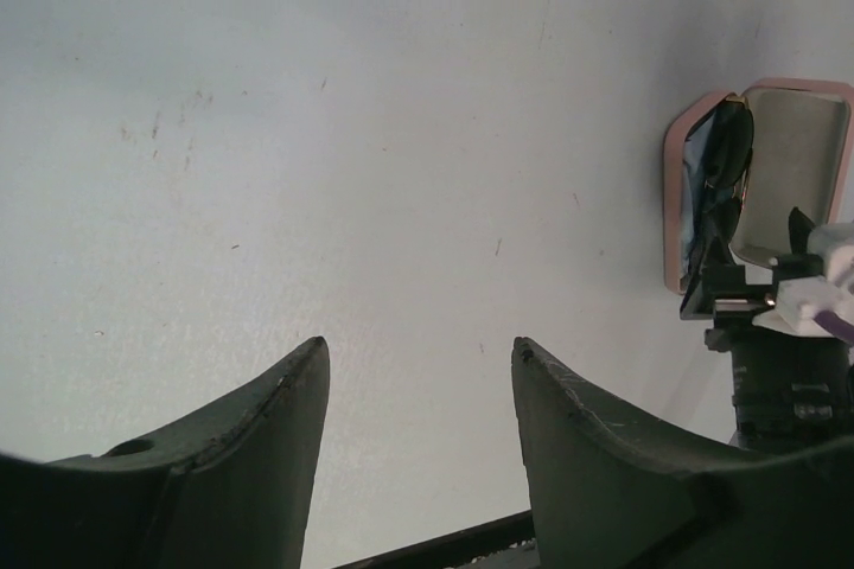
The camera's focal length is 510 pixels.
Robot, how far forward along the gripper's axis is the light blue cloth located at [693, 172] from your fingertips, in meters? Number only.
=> 0.209
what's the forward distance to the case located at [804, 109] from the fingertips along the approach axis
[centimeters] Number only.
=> 22.0
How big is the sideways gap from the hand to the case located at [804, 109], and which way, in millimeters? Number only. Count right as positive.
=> +253
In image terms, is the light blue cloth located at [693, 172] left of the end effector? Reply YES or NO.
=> NO.
